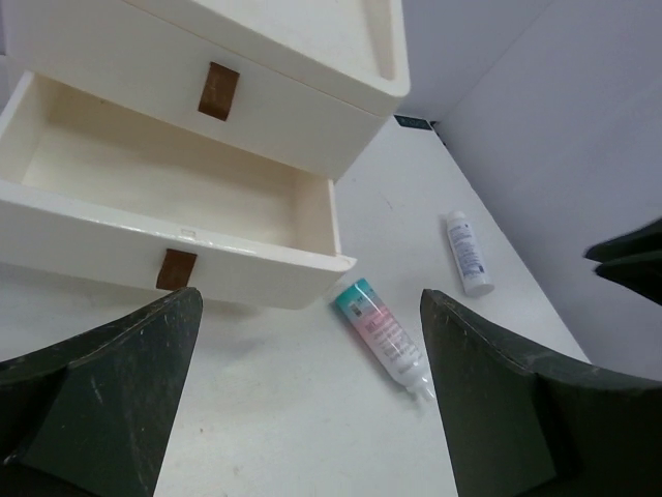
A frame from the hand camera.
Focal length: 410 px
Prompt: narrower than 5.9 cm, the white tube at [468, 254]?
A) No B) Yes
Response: B

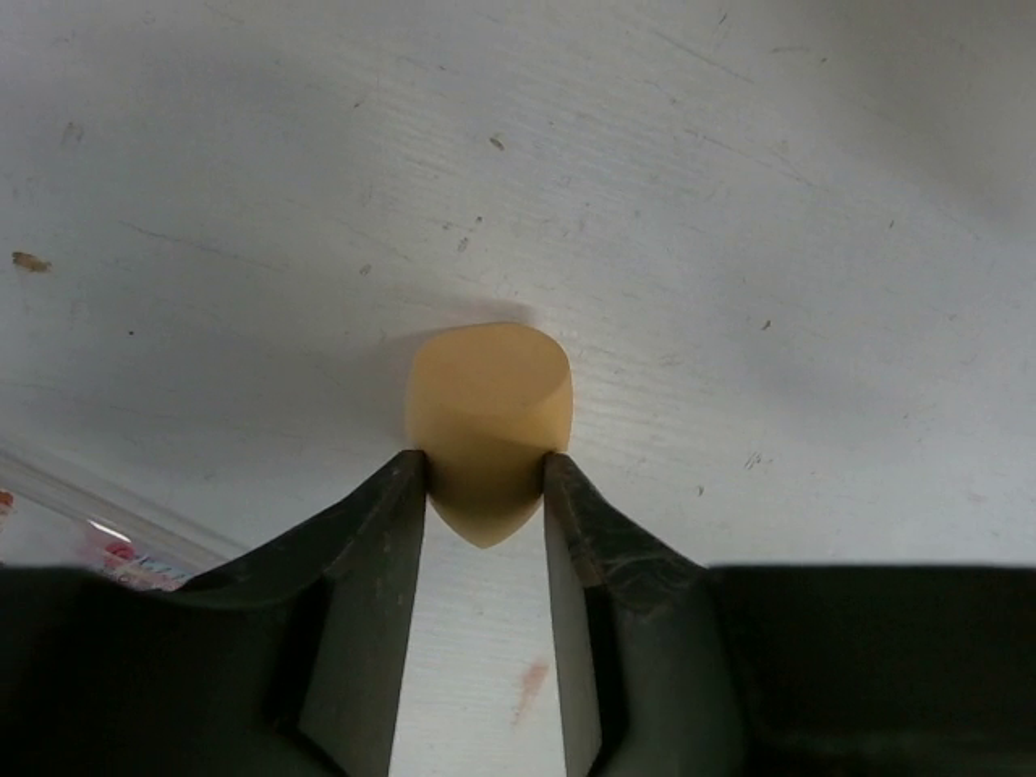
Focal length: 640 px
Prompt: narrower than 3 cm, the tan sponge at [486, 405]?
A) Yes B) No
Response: B

